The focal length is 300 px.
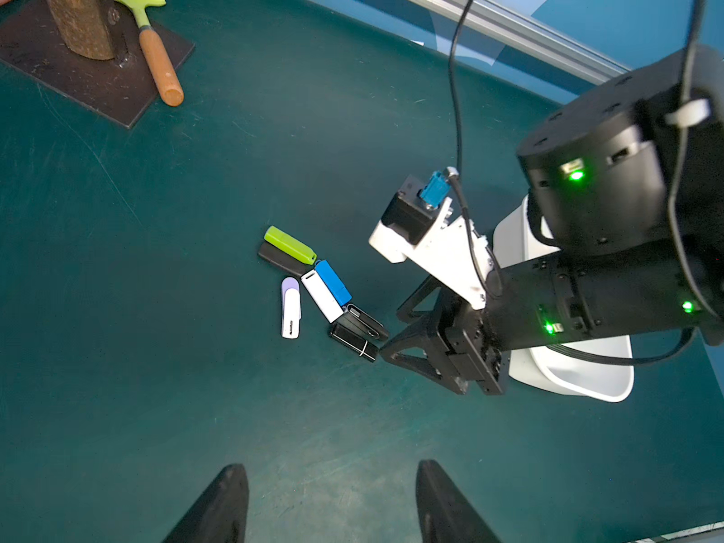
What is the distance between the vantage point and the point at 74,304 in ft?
0.763

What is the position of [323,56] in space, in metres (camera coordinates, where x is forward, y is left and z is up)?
(0.435, 0.056, 0.283)

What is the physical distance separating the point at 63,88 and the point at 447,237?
38.5 cm

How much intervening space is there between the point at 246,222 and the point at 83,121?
0.178 m

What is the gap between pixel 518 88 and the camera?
1.974 ft

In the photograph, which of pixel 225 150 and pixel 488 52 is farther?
pixel 488 52

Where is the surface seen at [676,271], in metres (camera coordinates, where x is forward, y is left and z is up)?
(0.152, -0.142, 0.000)

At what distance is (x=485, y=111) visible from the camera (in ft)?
1.773

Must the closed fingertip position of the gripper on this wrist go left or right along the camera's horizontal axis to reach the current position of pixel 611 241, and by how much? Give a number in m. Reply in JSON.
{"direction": "right", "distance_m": 0.127}

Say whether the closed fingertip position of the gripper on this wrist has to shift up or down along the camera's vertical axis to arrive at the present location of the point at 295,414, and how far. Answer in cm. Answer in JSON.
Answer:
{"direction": "down", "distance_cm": 7.2}

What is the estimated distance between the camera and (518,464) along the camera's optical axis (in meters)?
0.353

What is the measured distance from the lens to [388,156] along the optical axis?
16.63 inches

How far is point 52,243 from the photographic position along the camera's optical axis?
0.239 meters

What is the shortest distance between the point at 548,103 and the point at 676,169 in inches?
23.34

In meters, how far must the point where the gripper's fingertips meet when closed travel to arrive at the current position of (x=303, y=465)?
0.208

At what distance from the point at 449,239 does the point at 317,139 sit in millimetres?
251

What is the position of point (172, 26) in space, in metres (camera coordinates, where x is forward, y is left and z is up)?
(0.352, 0.227, 0.272)

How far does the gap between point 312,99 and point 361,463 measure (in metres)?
0.405

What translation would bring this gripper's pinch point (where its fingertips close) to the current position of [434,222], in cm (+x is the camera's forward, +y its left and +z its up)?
(10.8, -5.4, 8.3)

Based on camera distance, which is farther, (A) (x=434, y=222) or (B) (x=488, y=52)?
(B) (x=488, y=52)

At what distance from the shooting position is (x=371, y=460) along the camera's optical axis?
289 mm

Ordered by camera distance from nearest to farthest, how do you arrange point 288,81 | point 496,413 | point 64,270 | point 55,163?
point 64,270, point 55,163, point 496,413, point 288,81

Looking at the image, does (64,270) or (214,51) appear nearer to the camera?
(64,270)

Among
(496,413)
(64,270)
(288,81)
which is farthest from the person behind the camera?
(288,81)

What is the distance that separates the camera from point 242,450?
249 millimetres

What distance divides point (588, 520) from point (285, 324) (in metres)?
0.413

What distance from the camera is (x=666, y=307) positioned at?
15.8 centimetres
